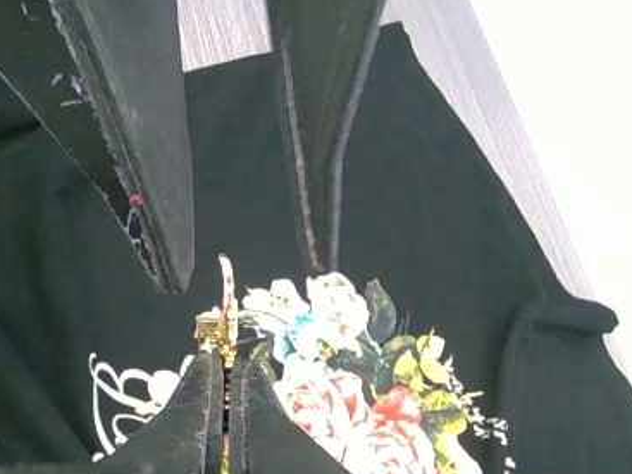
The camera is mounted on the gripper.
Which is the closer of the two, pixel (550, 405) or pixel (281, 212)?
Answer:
Pixel (281, 212)
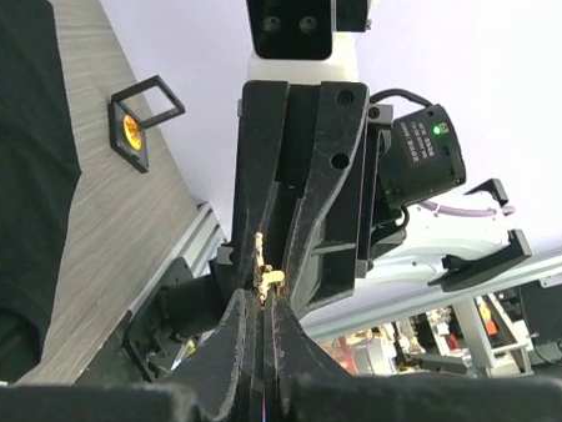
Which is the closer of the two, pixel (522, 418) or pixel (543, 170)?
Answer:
Pixel (522, 418)
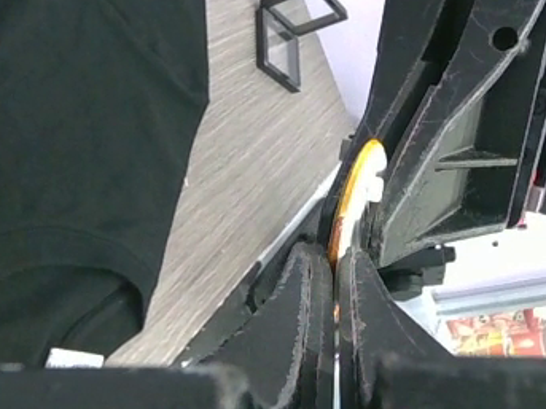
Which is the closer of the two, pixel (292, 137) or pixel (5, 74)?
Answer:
Pixel (5, 74)
